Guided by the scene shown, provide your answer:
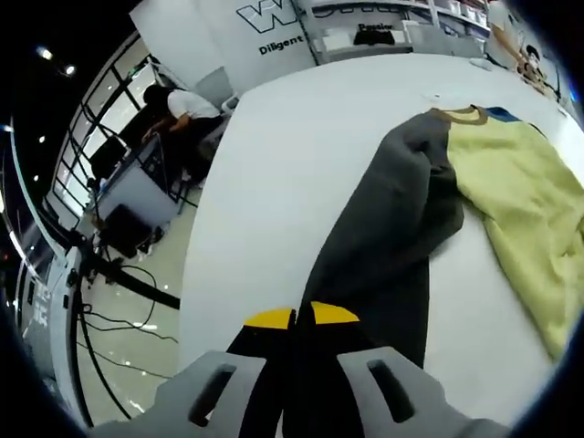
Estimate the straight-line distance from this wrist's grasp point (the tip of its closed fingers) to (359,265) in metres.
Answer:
0.051

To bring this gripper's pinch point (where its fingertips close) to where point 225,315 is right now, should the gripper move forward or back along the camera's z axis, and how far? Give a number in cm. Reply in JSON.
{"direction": "forward", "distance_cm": 4.1}

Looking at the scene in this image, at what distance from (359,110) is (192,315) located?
39.8 cm

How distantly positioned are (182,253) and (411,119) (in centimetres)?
164.0

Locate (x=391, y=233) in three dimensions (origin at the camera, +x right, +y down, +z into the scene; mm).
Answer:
(72, 10, 133)

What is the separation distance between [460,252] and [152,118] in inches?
81.08

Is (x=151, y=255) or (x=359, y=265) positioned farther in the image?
(x=151, y=255)

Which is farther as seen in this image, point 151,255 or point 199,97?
point 151,255

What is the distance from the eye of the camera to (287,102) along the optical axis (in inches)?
17.01

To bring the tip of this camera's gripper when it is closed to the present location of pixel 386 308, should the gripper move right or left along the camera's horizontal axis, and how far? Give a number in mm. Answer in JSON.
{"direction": "right", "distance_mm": 66}

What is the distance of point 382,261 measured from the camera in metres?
0.128

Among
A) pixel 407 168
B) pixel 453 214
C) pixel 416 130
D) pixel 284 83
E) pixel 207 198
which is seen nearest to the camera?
pixel 453 214

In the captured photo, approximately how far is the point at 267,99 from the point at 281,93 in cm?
4.7

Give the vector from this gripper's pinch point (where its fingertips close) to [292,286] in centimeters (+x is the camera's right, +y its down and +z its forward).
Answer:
(-0.1, 0.8, 3.7)

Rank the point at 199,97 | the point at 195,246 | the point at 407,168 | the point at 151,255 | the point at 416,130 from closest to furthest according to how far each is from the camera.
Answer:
the point at 407,168, the point at 416,130, the point at 195,246, the point at 199,97, the point at 151,255

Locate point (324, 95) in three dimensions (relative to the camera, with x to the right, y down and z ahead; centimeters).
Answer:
(6.6, -29.5, 39.0)

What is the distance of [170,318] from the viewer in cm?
104.9

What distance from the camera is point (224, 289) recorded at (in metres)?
0.183

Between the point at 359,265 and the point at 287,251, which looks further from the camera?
the point at 287,251

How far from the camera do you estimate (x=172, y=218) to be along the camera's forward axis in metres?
1.650

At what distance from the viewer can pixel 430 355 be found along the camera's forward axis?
88 mm

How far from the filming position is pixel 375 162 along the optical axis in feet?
0.596

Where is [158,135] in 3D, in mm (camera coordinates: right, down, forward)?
(-1250, -757, 1298)

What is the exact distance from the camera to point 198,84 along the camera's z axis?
138.9 centimetres

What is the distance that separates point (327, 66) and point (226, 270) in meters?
0.833

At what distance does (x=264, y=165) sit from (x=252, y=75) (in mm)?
2249

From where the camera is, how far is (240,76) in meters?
1.750
